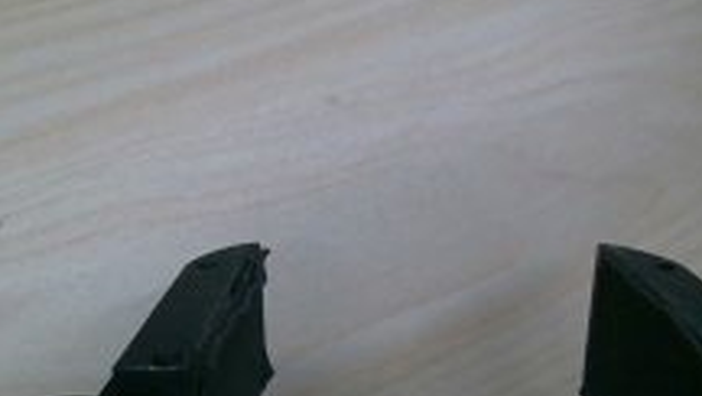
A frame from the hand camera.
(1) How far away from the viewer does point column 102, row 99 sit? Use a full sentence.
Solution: From the viewpoint of this photo, point column 102, row 99 is 14.1 cm away.
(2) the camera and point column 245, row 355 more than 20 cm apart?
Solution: no
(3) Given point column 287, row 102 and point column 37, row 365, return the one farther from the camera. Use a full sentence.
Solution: In this photo, of point column 287, row 102 and point column 37, row 365, the more distant one is point column 287, row 102.
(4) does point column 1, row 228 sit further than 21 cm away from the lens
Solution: no
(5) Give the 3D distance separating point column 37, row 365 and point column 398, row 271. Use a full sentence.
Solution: Between point column 37, row 365 and point column 398, row 271, the distance is 6.4 cm.
